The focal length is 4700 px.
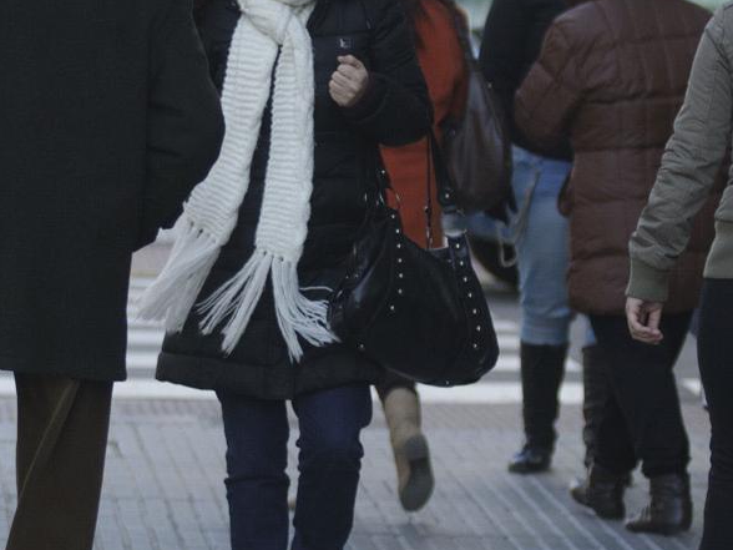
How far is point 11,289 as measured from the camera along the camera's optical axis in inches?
334

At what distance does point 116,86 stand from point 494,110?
4.30 meters

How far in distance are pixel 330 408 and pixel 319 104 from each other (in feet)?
2.13

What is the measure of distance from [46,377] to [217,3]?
1.71 meters

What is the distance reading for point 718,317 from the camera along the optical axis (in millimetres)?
9640

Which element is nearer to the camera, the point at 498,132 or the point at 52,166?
the point at 52,166

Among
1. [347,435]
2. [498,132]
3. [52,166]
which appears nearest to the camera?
[52,166]

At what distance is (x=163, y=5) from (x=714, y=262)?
1571mm

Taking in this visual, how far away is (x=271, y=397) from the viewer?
993 cm

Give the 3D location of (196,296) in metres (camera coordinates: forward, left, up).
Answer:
(10.02, 0.36, -0.05)

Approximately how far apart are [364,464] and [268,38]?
5.56 metres

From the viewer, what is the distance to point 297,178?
9.94 meters

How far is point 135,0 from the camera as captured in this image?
8640 mm

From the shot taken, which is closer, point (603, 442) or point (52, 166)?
point (52, 166)

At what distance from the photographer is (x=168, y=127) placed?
870 centimetres

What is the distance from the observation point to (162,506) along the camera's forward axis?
1396 centimetres

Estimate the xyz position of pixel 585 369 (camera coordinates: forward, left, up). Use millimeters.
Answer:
(14570, -679, -294)

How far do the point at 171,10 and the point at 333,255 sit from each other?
1519 mm

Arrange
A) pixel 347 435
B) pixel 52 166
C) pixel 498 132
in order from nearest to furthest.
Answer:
pixel 52 166 → pixel 347 435 → pixel 498 132

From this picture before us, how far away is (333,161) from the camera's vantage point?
1006 centimetres

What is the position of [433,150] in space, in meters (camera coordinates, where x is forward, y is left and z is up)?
(10.87, -0.15, 0.29)

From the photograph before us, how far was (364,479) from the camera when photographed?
595 inches
